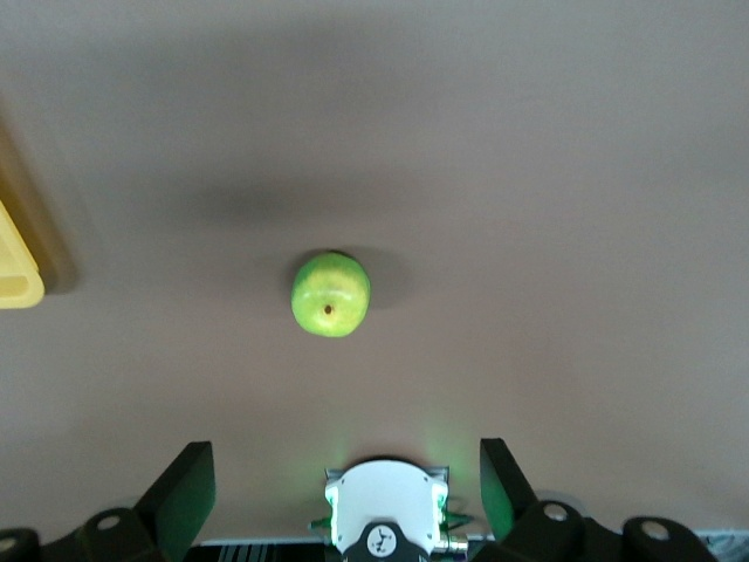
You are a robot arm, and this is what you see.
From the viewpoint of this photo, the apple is 42.2 centimetres away.
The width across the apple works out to 7.4 centimetres.
